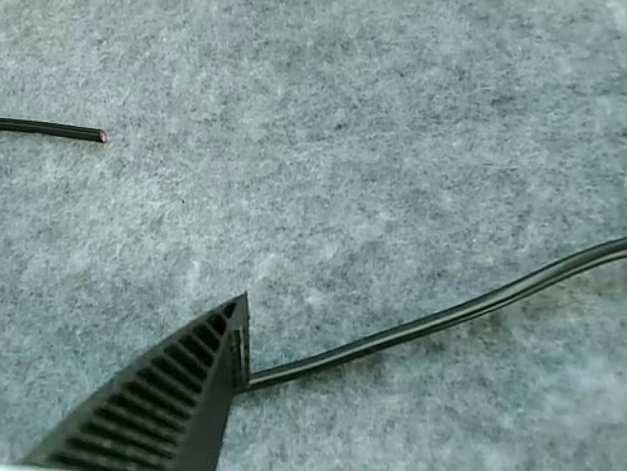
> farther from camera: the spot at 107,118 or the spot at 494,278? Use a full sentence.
Seen from the camera, of the spot at 107,118 and the spot at 494,278 the further one is the spot at 107,118.
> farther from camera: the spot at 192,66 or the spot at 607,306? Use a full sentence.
Seen from the camera, of the spot at 192,66 and the spot at 607,306 the further one is the spot at 192,66.
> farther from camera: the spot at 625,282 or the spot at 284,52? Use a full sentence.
Seen from the camera, of the spot at 625,282 and the spot at 284,52 the further one is the spot at 284,52.
